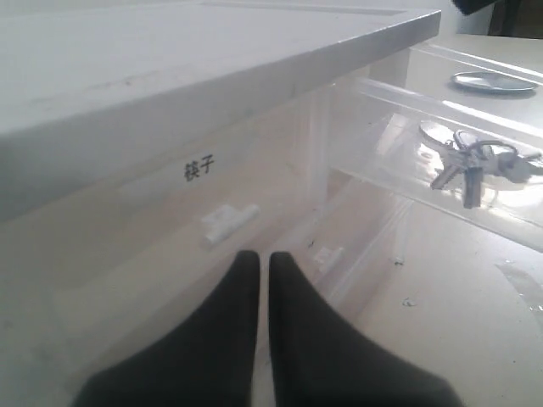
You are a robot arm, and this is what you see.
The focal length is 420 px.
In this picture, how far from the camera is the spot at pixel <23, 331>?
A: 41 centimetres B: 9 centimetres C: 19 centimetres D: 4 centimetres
B
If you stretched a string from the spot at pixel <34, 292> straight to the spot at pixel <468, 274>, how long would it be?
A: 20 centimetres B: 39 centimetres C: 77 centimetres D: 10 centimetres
B
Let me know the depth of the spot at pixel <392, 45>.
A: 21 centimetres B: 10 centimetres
A
